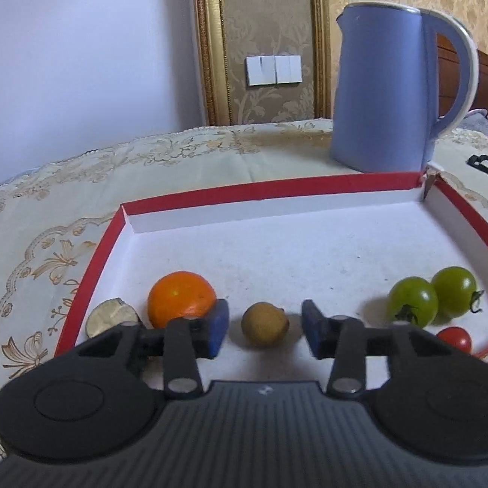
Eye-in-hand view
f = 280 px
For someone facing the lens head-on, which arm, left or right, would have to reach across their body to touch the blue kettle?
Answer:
right
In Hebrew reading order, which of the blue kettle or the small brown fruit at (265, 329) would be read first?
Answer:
the blue kettle
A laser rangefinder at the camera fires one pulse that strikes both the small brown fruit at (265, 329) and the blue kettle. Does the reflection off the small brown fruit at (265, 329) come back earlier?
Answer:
yes
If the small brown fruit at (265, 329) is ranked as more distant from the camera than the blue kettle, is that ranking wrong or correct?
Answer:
wrong
